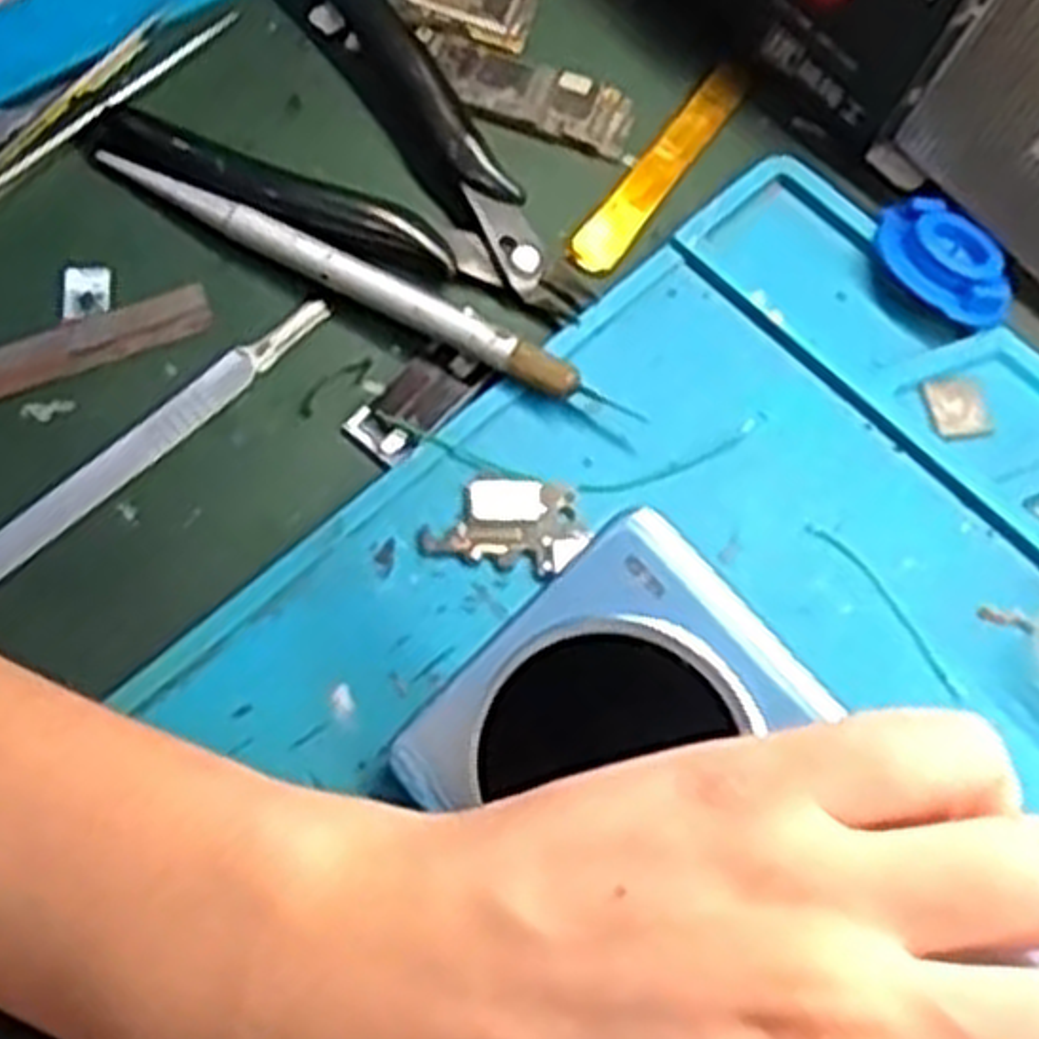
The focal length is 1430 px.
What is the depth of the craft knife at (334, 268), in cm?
34.1
